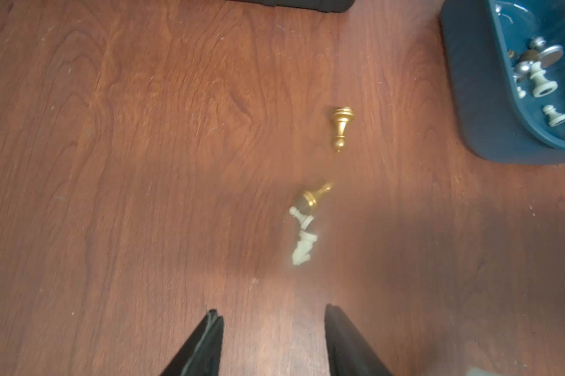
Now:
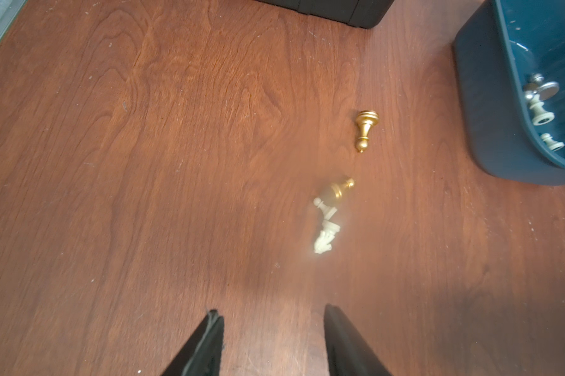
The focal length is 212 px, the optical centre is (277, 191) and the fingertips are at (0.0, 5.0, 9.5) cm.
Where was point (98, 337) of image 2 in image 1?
[82, 367]
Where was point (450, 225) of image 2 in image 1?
[440, 219]
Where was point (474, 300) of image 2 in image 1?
[468, 297]
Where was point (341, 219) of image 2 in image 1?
[320, 225]
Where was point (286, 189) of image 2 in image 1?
[260, 201]
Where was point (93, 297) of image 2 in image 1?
[74, 329]
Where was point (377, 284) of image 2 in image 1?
[360, 290]
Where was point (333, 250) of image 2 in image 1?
[313, 259]
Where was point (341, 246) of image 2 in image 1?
[321, 254]
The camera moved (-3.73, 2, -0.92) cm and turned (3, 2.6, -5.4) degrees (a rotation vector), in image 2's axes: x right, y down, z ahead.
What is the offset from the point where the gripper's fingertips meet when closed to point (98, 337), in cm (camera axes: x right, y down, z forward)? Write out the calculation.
Same point in image 1: (82, 367)
Lens distortion: small
With the camera's turn undone = (82, 367) rotated by (-3, -2.6, 5.4) degrees = (36, 374)
Shift in x = 36 - 98 = -62 px
Pixels from centre = 36 - 277 = -241 px
Depth = (focal length * move right - pixels from centre * move ahead) / shift = (212 * (-3.73) - (-241) * (-0.92)) / (-62) = (-790.76 - 221.72) / (-62) = -1012.48 / (-62) = 16.3 cm
Right of the camera: about -13.8 cm
Down from the camera: about 10.6 cm
Offset = (right, down, depth) - fingertips = (-13.8, 10.6, 16.3) - (0.0, 5.0, 9.5) = (-13.8, 5.6, 6.8) cm
Between the fingers? no
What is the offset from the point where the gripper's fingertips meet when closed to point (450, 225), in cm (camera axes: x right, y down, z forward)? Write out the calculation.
Same point in image 1: (440, 219)
Lens distortion: small
With the camera's turn undone = (440, 219) rotated by (-3, -2.6, 5.4) degrees = (423, 244)
Shift in x = 423 - 450 = -27 px
Pixels from centre = 423 - 277 = 146 px
Depth = (focal length * move right - pixels from centre * move ahead) / shift = (212 * (-3.73) - 146 * (-0.92)) / (-27) = (-790.76 - (-134.32)) / (-27) = -656.44 / (-27) = 24.3 cm
Right of the camera: about 19.9 cm
Down from the camera: about 3.6 cm
Offset = (right, down, depth) - fingertips = (19.9, 3.6, 24.3) - (0.0, 5.0, 9.5) = (19.9, -1.4, 14.8) cm
Between the fingers? no
